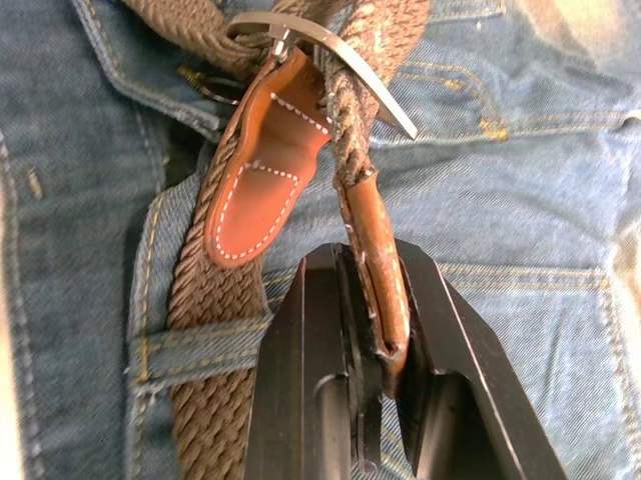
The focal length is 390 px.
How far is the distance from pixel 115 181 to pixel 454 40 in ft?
0.673

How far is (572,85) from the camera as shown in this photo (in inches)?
10.50

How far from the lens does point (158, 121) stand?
0.144 meters

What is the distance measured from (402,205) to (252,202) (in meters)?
0.080

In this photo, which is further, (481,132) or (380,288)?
(481,132)

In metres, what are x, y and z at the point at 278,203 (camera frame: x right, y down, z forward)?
(-0.014, -0.011, 0.129)

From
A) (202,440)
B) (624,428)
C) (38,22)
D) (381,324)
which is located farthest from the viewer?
(624,428)

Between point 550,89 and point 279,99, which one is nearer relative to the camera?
point 279,99

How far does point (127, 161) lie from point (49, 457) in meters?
0.092

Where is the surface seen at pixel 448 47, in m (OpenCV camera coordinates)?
(0.074, -0.110, 0.227)

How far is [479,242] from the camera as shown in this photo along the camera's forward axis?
197mm

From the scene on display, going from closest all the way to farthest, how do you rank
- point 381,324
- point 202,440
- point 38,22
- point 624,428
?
point 381,324 < point 202,440 < point 38,22 < point 624,428

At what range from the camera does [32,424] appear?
109 mm

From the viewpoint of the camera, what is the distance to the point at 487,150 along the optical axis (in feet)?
0.707

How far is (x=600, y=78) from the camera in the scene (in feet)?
0.946

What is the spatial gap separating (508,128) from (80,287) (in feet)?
0.740

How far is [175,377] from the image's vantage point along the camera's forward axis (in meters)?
0.111

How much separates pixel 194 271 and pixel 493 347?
3.47 inches

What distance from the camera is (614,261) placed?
0.250 metres

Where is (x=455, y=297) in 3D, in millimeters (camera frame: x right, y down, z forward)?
(23, 10, 68)

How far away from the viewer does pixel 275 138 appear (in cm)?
11.8

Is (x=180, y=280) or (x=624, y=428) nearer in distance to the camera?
(x=180, y=280)
